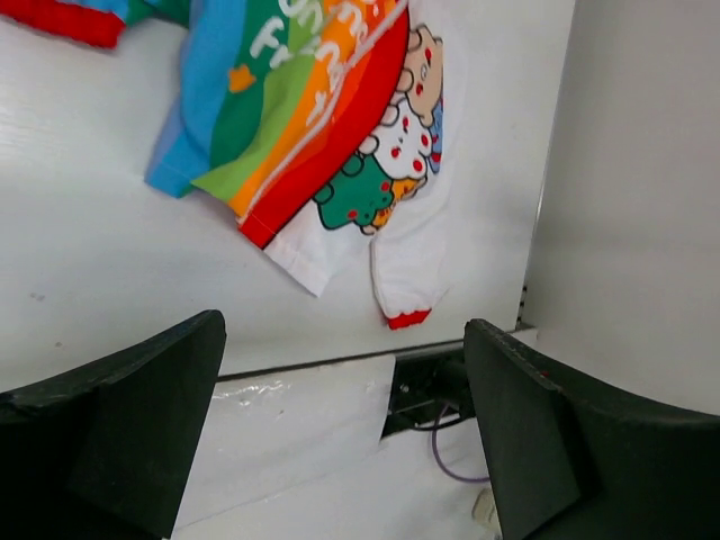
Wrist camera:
sensor-to-point x=270, y=43 distance:
34 cm.
point x=303, y=278 depth value:
45 cm.
farther from camera (point x=464, y=296 vs point x=569, y=114):
Point x=569, y=114.
